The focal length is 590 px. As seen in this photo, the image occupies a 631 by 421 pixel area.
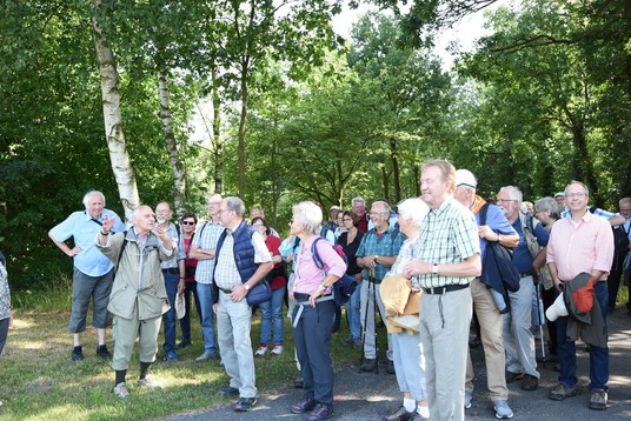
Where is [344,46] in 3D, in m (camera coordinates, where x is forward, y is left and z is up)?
(13.52, -0.66, 3.75)

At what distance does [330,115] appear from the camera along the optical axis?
2114 centimetres

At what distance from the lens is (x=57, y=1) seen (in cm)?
911

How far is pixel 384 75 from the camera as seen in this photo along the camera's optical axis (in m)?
27.9

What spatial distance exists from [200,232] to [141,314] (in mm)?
1760

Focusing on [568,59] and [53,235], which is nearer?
[53,235]

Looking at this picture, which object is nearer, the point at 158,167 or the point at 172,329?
the point at 172,329

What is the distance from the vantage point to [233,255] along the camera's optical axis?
582 cm

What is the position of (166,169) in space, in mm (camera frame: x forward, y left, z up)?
(15625, 3966, 1080)

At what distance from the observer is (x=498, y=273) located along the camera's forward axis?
211 inches

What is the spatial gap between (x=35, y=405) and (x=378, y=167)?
22.7m

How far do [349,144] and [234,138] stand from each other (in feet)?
14.0

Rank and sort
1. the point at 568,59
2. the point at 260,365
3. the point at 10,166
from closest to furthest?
the point at 260,365, the point at 10,166, the point at 568,59

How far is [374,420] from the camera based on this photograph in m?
5.27

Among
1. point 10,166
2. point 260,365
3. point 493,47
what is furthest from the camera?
point 493,47

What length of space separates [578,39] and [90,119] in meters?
11.5

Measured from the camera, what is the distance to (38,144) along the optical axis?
12.9 meters

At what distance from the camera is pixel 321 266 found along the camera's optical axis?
212 inches

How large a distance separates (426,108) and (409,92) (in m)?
1.51

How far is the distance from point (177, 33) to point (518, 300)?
6420 mm

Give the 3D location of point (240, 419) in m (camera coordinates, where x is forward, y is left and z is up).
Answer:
(5.40, 0.69, -1.93)

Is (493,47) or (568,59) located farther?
(568,59)

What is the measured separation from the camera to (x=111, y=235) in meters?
6.13
